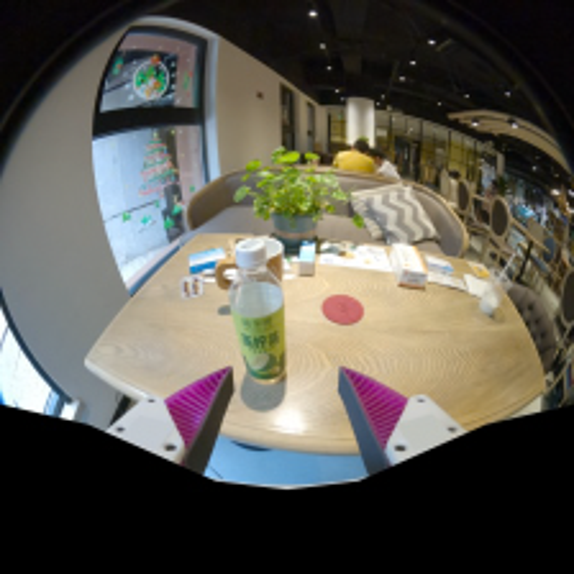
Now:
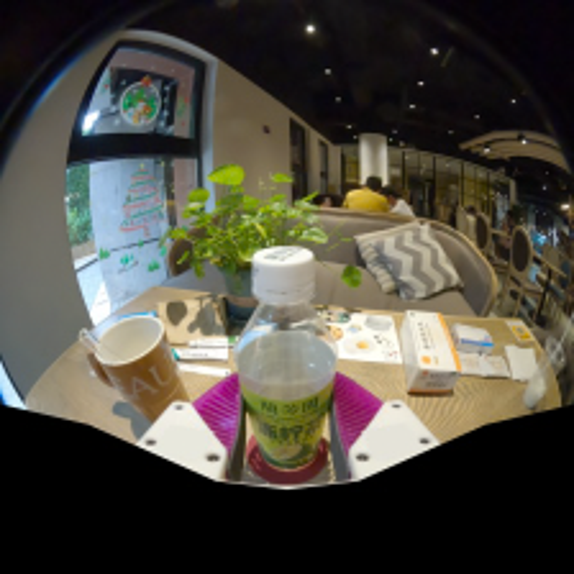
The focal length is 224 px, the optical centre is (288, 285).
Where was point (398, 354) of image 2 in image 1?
[390, 267]
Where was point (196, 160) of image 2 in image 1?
[200, 126]
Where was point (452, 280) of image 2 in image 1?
[430, 233]
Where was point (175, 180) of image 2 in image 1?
[183, 146]
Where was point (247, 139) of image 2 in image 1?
[243, 105]
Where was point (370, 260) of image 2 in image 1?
[361, 212]
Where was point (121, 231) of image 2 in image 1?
[140, 195]
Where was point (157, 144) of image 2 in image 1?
[167, 115]
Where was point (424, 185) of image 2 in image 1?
[409, 146]
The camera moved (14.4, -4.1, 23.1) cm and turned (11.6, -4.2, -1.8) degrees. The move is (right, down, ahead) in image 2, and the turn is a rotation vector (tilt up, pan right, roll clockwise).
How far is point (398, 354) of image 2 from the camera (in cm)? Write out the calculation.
Same point in image 1: (390, 267)
Lens distortion: too large to triangulate
Depth ~ 33.5 cm
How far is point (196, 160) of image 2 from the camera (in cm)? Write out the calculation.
Same point in image 1: (200, 126)
Lens distortion: too large to triangulate
Depth ~ 146.6 cm
